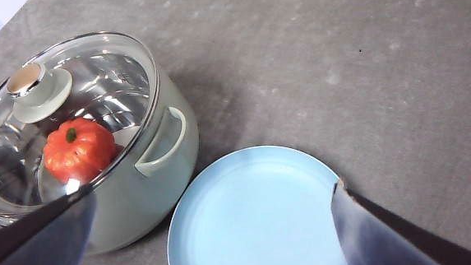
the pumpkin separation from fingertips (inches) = 12
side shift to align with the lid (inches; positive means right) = -8
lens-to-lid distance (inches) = 19
